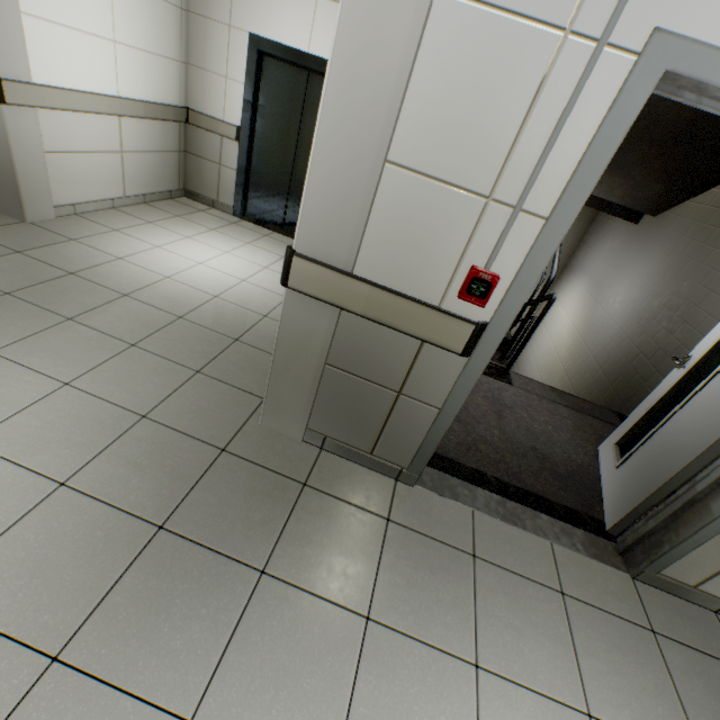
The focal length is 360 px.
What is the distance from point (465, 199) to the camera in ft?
4.60

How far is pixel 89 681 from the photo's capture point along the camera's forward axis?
118cm

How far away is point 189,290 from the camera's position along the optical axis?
330cm

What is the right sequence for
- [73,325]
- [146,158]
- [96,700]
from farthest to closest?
[146,158] > [73,325] > [96,700]

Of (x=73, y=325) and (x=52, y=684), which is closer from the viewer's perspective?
(x=52, y=684)

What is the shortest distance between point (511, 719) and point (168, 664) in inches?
52.4

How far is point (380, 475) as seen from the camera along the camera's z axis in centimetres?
222

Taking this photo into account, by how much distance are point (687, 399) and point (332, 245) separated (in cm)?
244

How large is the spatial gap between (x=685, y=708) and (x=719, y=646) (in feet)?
1.80

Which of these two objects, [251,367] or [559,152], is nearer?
[559,152]

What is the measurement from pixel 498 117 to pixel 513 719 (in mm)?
2279

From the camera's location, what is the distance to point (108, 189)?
4.16 metres

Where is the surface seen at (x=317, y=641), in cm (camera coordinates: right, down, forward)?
(-17, 113, 145)

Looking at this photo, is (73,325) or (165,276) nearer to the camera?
(73,325)

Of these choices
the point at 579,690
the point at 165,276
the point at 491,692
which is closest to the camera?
the point at 491,692

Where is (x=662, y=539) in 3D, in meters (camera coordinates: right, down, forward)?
(1.71, 1.02, 2.04)

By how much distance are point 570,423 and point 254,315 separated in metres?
3.09

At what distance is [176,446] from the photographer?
197cm

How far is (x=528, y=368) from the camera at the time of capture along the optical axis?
6859 mm

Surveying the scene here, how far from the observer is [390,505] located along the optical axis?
206 centimetres

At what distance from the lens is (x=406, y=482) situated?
221 centimetres

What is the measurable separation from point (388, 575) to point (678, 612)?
1.74 m

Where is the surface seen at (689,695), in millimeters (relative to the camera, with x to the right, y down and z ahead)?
(1548, 1580, 1693)
